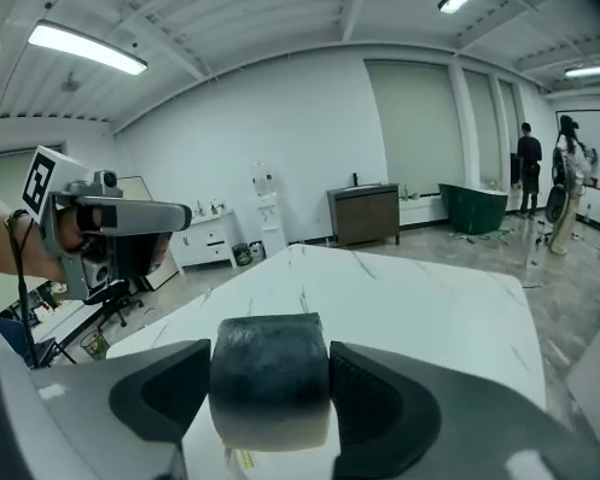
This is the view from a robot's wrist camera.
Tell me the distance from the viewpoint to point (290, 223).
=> Approximately 2.83 m
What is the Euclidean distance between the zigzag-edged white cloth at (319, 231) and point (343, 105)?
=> Not visible
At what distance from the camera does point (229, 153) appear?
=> Approximately 2.47 m
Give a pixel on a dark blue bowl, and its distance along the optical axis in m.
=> No dark blue bowl visible
